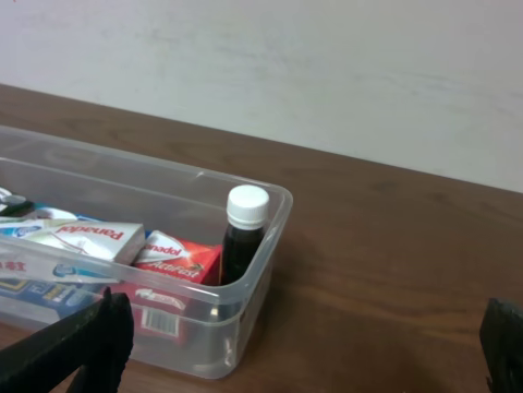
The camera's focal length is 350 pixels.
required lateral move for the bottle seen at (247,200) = Left
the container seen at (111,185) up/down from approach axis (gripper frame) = 6 cm down
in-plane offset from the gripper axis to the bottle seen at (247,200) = 4 cm left; 4 cm down
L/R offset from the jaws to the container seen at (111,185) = 19 cm left
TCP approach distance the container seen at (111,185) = 24 cm
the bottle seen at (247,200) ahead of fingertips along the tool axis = 15 cm
